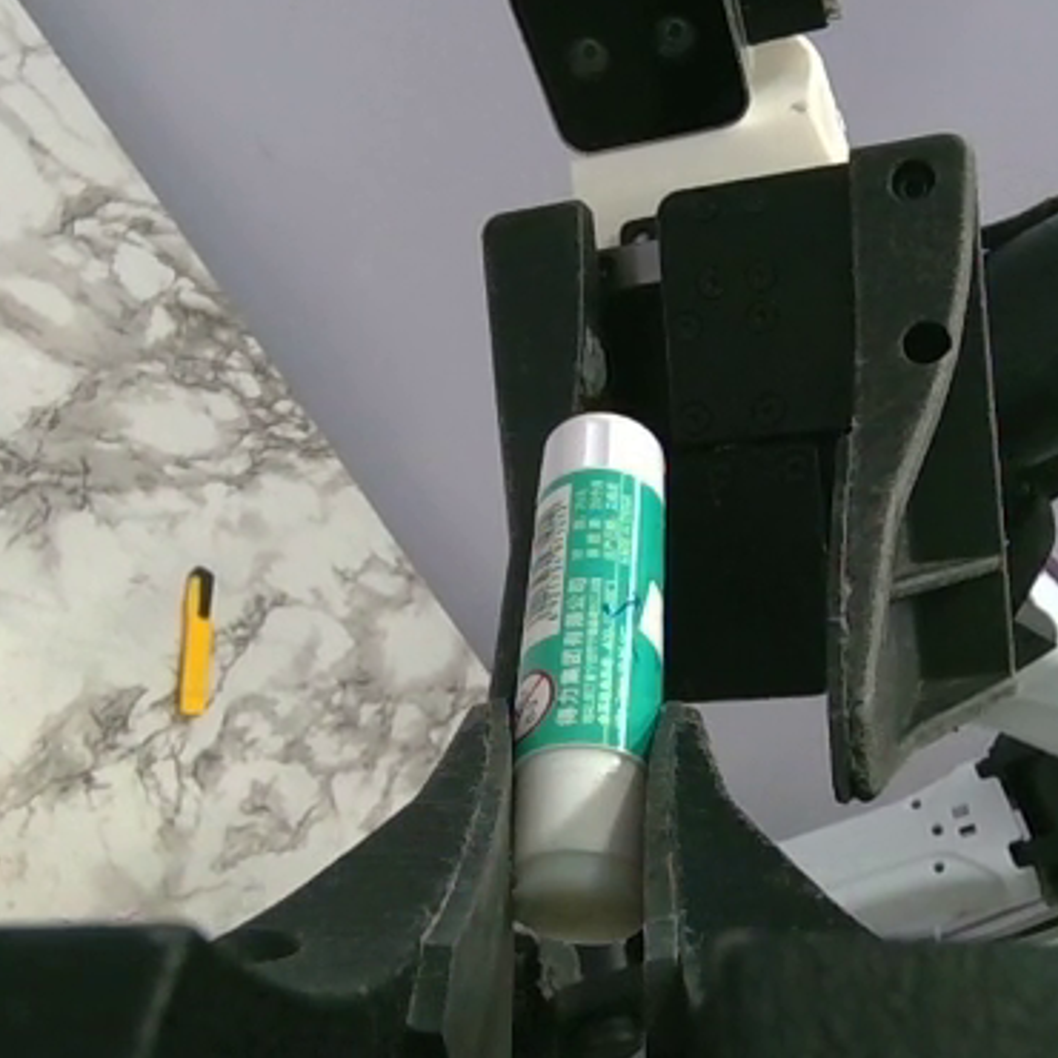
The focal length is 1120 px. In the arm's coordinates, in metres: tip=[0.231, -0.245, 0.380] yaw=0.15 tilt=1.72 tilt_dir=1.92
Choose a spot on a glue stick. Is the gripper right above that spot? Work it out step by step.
Glue stick: pixel (590, 656)
Spot straight below the gripper: (590, 733)
Offset right in the image ~ -0.010 m
Offset up in the image ~ 0.000 m
Image right, in the arm's axes = (cos(yaw), sin(yaw)) = (cos(0.15), sin(0.15)) = (0.989, 0.149)
Image up, in the arm's axes = (-sin(yaw), cos(yaw)) = (-0.149, 0.989)
Move = offset right * image right + offset up * image up = -0.010 * (0.989, 0.149) + 0.000 * (-0.149, 0.989) = (-0.010, -0.001) m
Goal = tip + move = (0.231, -0.245) + (-0.010, -0.001) = (0.221, -0.246) m
Length of the move = sqrt((-0.010)**2 + (-0.001)**2) = 0.010 m
Lined up (within 0.02 m)? 0.010 < 0.02, so yes
